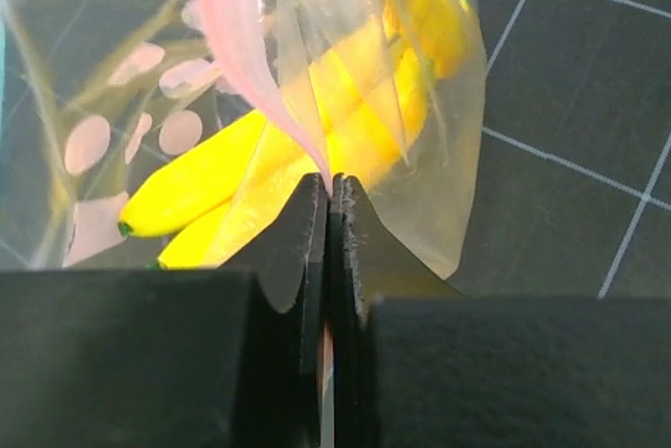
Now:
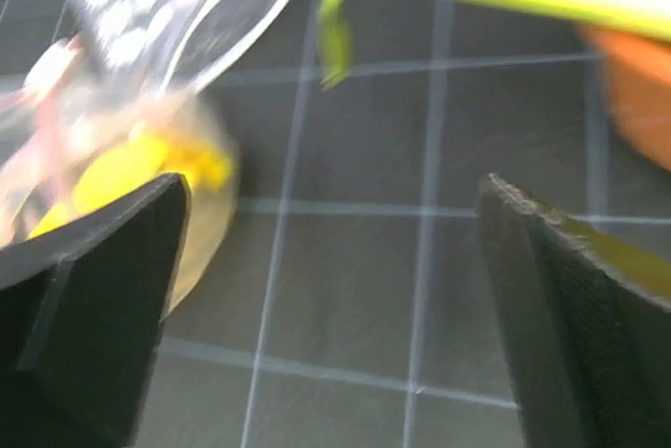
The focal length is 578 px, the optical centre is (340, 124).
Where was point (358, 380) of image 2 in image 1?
hidden
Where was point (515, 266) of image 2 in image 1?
on the gripper
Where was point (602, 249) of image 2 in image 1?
on the gripper
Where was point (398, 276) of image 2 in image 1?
[586, 255]
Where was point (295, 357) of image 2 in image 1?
hidden
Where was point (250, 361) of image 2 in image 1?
hidden
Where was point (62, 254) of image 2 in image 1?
on the gripper
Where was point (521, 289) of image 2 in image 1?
on the gripper
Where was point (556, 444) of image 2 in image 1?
on the gripper
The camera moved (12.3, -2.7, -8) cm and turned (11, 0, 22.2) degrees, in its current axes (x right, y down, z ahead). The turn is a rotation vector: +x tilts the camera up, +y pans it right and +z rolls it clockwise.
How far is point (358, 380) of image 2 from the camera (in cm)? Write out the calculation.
Match in image 1: hidden, so can't triangulate
Depth by eye ≈ 36.0 cm
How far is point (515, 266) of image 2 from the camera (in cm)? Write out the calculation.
Match in image 1: it moves with the camera, so can't triangulate
Depth by eye ≈ 12.2 cm
